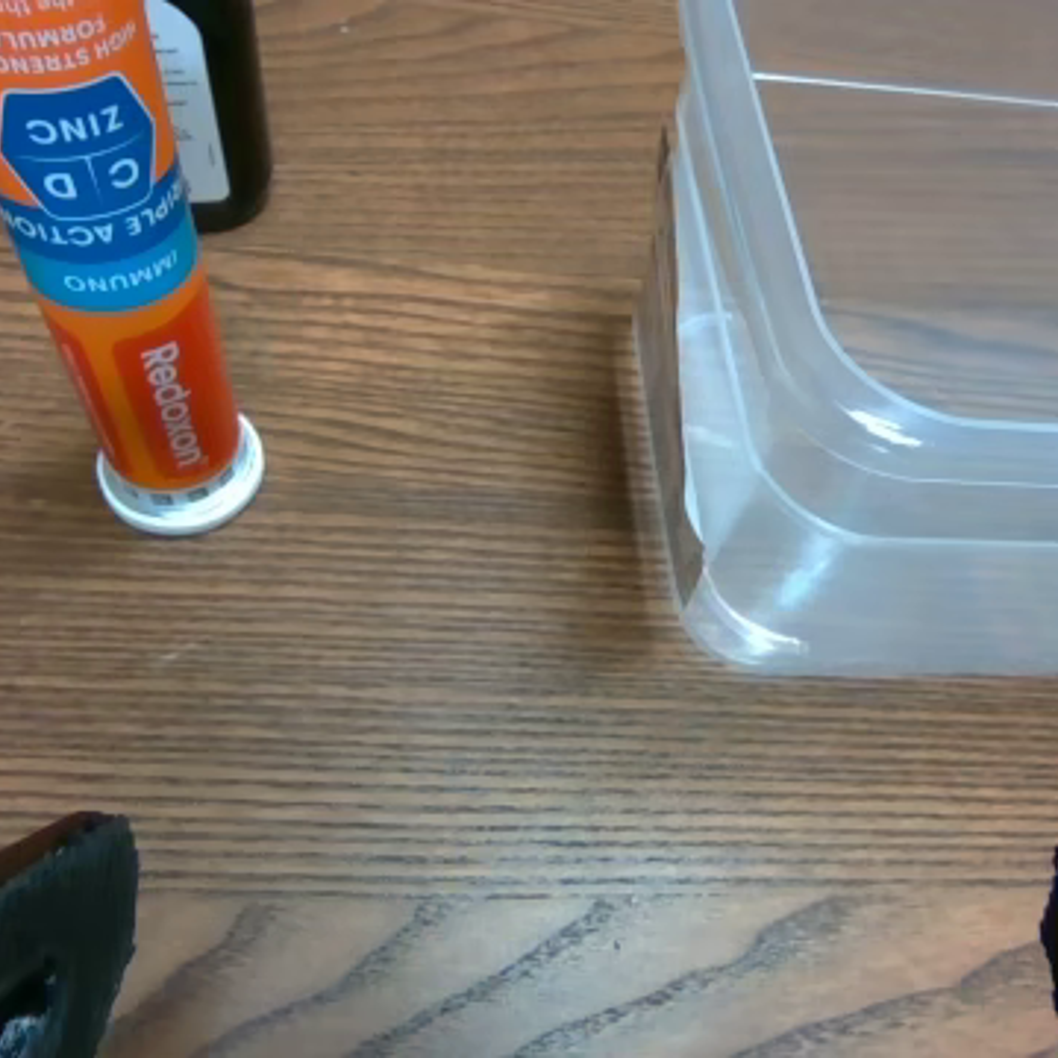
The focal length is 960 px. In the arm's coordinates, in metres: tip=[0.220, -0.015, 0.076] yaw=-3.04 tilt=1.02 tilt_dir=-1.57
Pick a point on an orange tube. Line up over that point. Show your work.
Orange tube: at (45, 72)
Spot straight below the gripper: (499, 981)
Gap right in the image ≈ -0.071 m
Gap up in the image ≈ 0.089 m
Image right, in the arm's axes = (cos(yaw), sin(yaw)) = (cos(-3.04), sin(-3.04)) = (-0.995, -0.101)
Image up, in the arm's axes = (-sin(yaw), cos(yaw)) = (0.101, -0.995)
Move = gap right · image right + gap up · image up = -0.071 · (-0.995, -0.101) + 0.089 · (0.101, -0.995) = (0.080, -0.081) m
Goal = tip + move = (0.220, -0.015) + (0.080, -0.081) = (0.300, -0.096) m
Length of the move = √(0.080² + (-0.081)²) = 0.114 m
Lined up to begin with (within 0.02 m)? 0.114 ≥ 0.02, so no
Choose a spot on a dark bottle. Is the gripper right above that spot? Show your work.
Dark bottle: at (210, 130)
Spot straight below the gripper: (499, 981)
Gap right in the image ≈ -0.083 m
Gap up in the image ≈ 0.176 m
Image right, in the arm's axes = (cos(yaw), sin(yaw)) = (cos(-3.04), sin(-3.04)) = (-0.995, -0.101)
Image up, in the arm's axes = (-sin(yaw), cos(yaw)) = (0.101, -0.995)
Move = gap right · image right + gap up · image up = -0.083 · (-0.995, -0.101) + 0.176 · (0.101, -0.995) = (0.100, -0.167) m
Goal = tip + move = (0.220, -0.015) + (0.100, -0.167) = (0.320, -0.182) m
Length of the move = √(0.100² + (-0.167)²) = 0.195 m
Lined up (within 0.02 m)? 0.195 ≥ 0.02, so no
